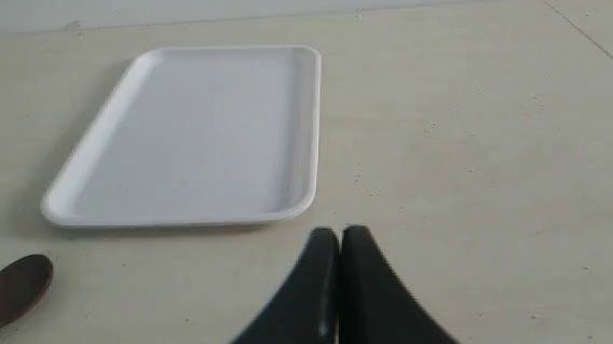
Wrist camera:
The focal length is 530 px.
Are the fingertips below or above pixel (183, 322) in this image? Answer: above
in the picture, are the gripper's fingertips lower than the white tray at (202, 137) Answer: yes
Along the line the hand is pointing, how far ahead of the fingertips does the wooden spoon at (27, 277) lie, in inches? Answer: 6.7in
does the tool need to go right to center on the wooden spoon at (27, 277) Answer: no
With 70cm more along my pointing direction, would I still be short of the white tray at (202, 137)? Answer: no
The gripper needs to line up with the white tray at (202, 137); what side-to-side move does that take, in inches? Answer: left 4.6in
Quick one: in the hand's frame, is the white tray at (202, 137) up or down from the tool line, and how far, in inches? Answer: down 3.9in
